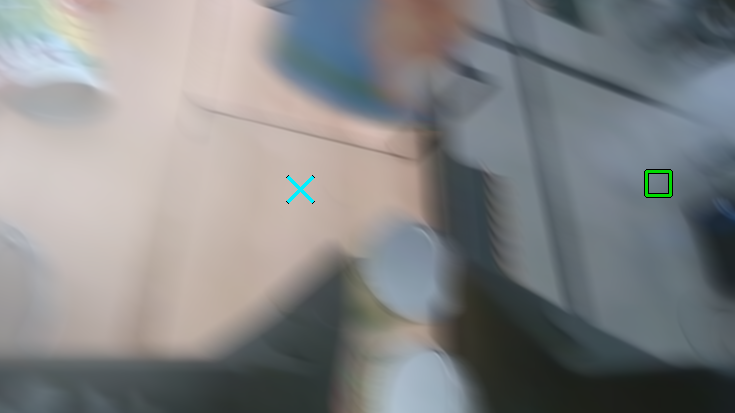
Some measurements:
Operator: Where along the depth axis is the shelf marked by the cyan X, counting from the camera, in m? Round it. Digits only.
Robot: 0.4
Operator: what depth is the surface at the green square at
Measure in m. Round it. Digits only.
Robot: 2.3
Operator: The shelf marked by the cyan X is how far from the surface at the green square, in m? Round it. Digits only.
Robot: 2.5
